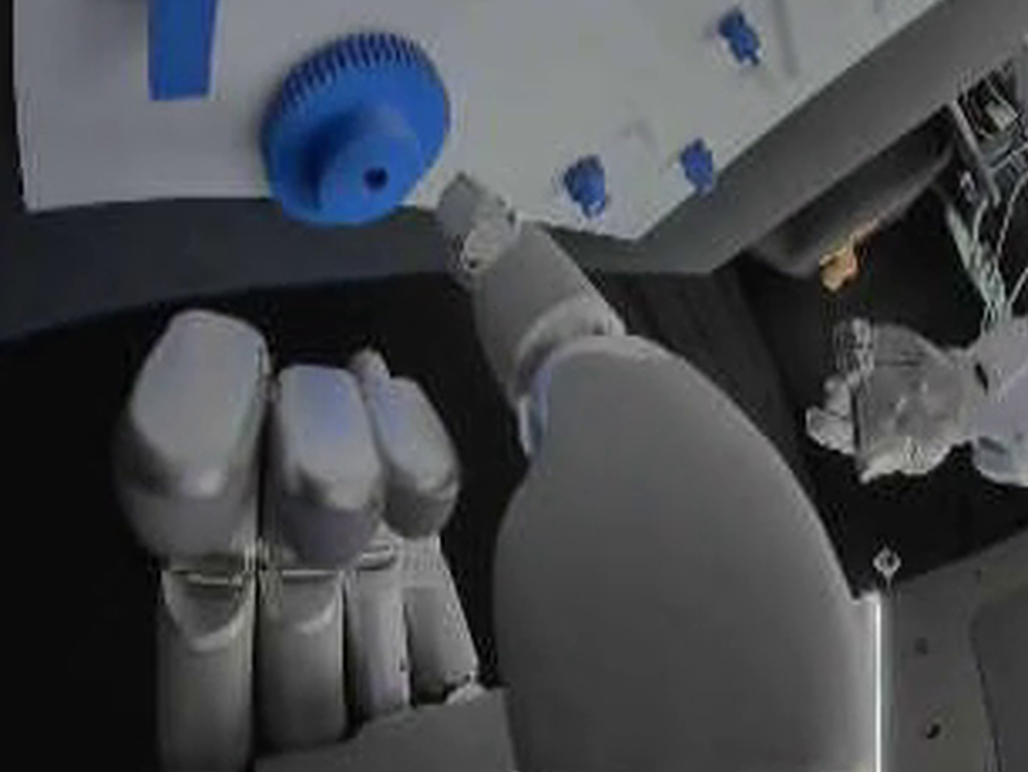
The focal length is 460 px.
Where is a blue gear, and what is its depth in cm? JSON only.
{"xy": [354, 125], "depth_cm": 11.6}
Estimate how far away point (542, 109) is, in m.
0.171
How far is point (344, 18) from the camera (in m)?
0.100
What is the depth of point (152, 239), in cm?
13.4
